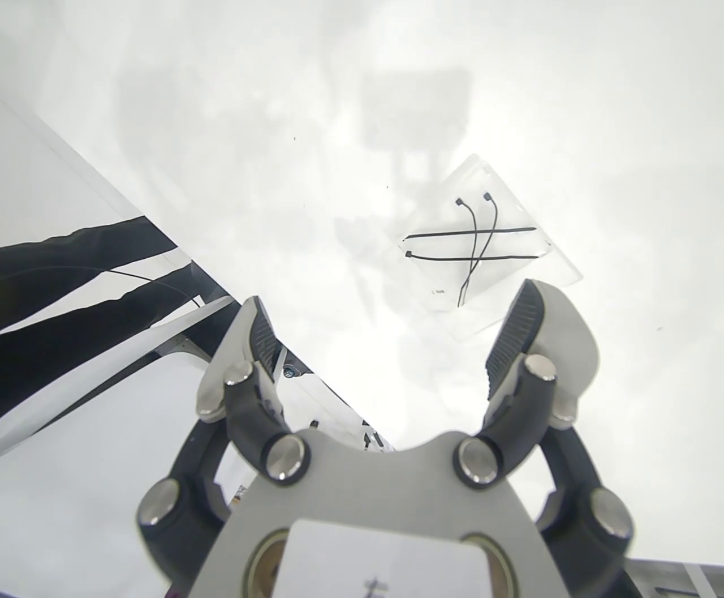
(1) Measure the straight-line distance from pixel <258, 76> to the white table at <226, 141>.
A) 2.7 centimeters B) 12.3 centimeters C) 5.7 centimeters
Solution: C) 5.7 centimeters
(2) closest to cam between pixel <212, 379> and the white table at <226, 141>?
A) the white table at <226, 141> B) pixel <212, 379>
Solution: B) pixel <212, 379>
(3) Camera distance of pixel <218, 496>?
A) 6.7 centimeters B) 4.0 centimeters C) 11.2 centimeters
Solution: A) 6.7 centimeters
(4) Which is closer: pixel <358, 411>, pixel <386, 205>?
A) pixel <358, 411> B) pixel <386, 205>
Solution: B) pixel <386, 205>
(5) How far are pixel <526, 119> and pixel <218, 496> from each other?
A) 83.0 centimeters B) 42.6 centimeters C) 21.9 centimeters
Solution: C) 21.9 centimeters
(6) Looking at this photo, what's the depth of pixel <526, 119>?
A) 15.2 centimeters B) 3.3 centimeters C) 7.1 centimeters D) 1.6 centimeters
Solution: A) 15.2 centimeters
